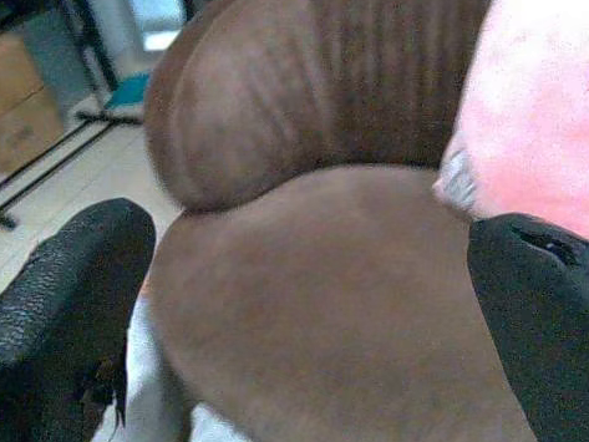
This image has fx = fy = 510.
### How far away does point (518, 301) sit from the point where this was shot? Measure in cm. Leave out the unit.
8.6

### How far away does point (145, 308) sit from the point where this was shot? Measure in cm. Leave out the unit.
76.8

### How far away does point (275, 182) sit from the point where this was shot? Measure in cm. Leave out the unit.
89.2

